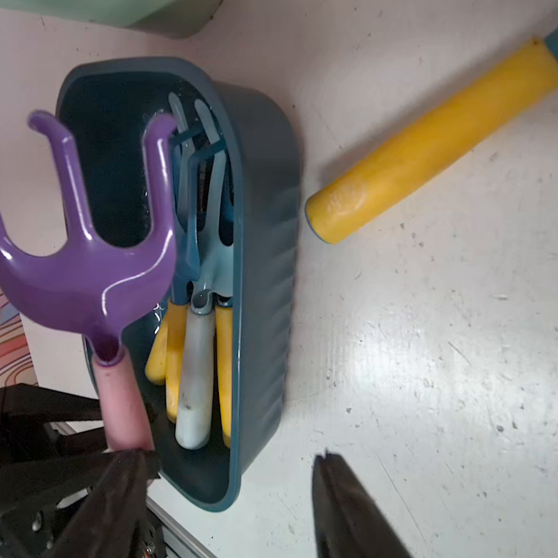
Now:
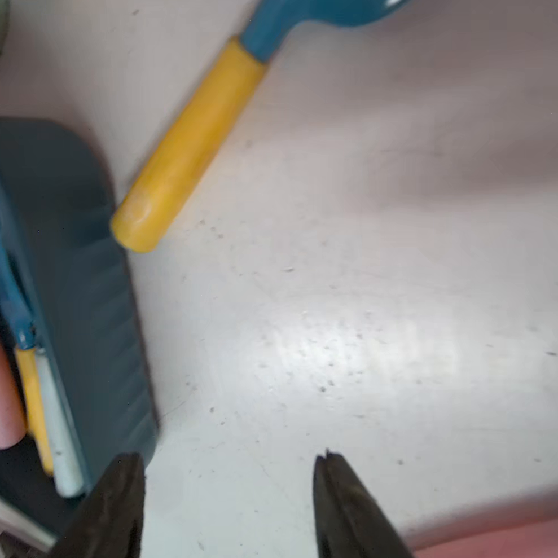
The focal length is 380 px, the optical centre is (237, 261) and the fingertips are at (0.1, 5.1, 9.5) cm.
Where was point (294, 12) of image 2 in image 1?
out of view
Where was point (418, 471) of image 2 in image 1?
out of view
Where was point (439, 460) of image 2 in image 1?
out of view
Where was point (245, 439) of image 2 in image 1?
[379, 449]
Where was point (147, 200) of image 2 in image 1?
[361, 194]
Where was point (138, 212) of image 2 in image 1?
[346, 204]
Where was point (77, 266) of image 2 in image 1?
[267, 243]
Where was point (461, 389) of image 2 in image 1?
out of view
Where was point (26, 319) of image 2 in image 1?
[188, 277]
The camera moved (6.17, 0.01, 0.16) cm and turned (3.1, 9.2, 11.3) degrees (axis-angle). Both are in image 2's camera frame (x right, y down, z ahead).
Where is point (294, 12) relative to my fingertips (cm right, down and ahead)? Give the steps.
In image 1: out of view, so can't triangulate
Depth by eye ≈ 12.5 cm
Right of the camera ≈ 1.9 cm
Down from the camera ≈ -7.6 cm
From the fingertips = (right, down, depth) - fingertips = (1.9, -7.6, 12.5) - (0.1, 5.1, 9.5) = (1.8, -12.7, 3.0) cm
Is that point where the fingertips would close? no
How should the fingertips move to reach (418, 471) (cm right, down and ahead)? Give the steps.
In image 1: out of view, so can't triangulate
Depth by eye ≈ 17.4 cm
Right of the camera ≈ 8.3 cm
Down from the camera ≈ 9.0 cm
From the fingertips = (right, down, depth) - fingertips = (8.3, 9.0, 17.4) - (0.1, 5.1, 9.5) = (8.2, 3.9, 7.9) cm
Is that point where the fingertips would close? no
